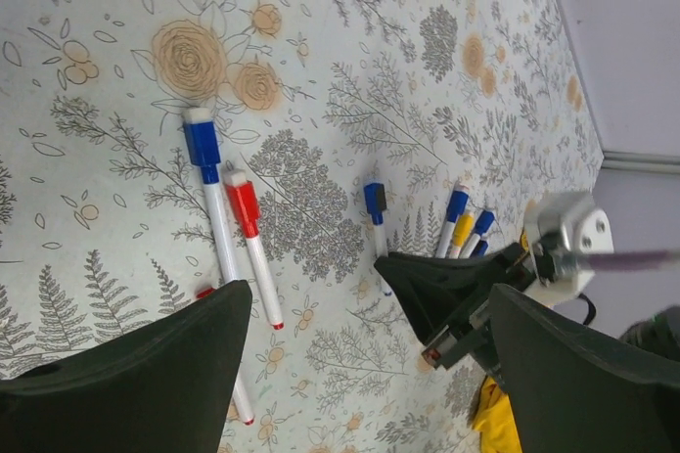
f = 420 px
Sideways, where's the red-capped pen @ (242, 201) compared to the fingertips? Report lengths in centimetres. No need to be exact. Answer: 8 cm left.
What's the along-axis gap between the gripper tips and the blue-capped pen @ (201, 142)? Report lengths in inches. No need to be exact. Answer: Around 4 in.
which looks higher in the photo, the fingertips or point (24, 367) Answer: The fingertips.
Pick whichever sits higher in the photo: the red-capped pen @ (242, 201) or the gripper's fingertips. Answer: The red-capped pen @ (242, 201).
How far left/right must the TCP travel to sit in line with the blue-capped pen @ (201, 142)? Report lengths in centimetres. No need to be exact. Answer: 9 cm left.
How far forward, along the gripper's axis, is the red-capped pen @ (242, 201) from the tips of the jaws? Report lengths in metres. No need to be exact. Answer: Around 0.09 m.
